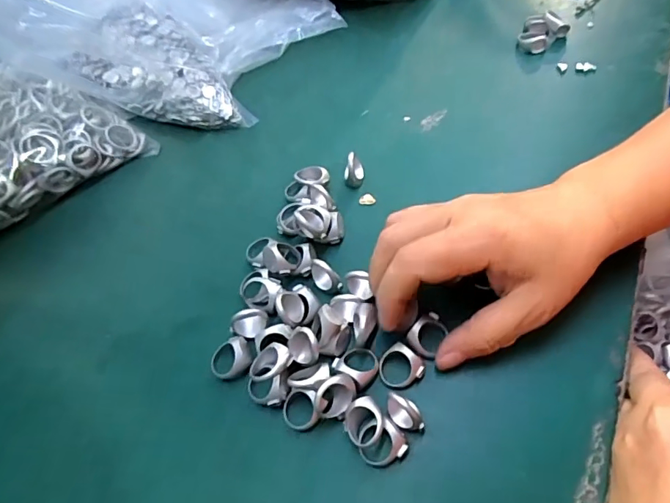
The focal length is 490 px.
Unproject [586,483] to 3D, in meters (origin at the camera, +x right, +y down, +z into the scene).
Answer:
(0.116, 0.107, 0.214)

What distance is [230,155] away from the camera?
374mm

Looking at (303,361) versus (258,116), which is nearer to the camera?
(303,361)

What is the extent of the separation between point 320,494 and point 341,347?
0.07 meters

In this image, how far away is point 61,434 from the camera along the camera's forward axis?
26.4cm

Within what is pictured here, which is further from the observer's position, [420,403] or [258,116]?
[258,116]

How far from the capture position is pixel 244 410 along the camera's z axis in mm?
260

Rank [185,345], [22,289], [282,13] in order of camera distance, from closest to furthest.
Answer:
[185,345] → [22,289] → [282,13]

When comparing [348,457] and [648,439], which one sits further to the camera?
[348,457]

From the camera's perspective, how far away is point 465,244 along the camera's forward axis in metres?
0.22

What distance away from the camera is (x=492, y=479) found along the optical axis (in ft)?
0.73

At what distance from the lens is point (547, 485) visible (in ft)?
0.71

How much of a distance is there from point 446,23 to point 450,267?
0.30m

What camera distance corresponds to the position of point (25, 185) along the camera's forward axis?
0.35 m

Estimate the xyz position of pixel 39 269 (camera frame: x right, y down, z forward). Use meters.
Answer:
(-0.190, 0.012, 0.338)

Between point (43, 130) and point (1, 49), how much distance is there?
0.202ft

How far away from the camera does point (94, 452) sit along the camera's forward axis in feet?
0.84

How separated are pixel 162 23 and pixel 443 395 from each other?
39.1cm

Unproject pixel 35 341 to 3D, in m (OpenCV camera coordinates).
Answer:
(-0.175, 0.053, 0.307)

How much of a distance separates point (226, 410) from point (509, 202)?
0.18 meters

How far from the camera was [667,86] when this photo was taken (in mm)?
348

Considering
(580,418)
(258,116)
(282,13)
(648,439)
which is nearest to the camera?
(648,439)

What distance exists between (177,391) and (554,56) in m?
0.37
